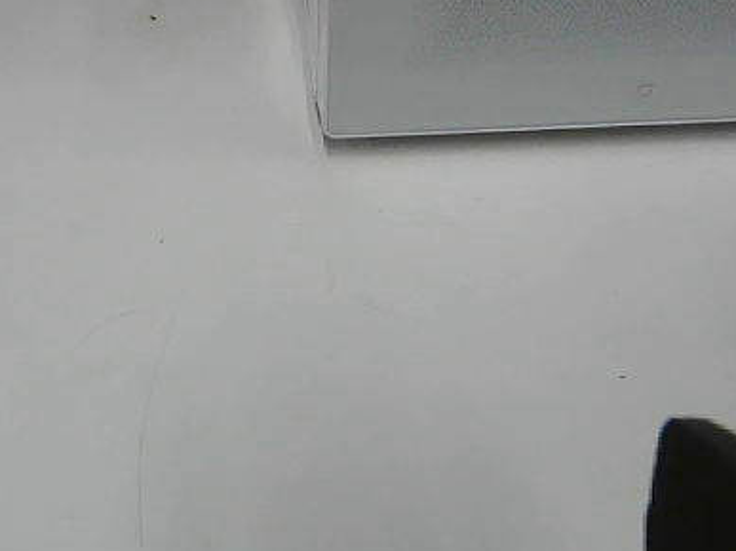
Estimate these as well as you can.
In terms of distance to the camera, between the point at 560,462 and the point at 590,168 the larger belongs to the point at 590,168.
Measured from the camera, the closer of the point at 442,500 and the point at 641,335 is the point at 442,500.
From the lens, the point at 179,472 is about 40 centimeters away.
The camera sees the point at 324,464 at a depth of 40 centimeters.
The point at 394,109 is at a depth of 52 centimeters.
The distance of the point at 590,168 from the point at 641,335 is about 12 centimeters.
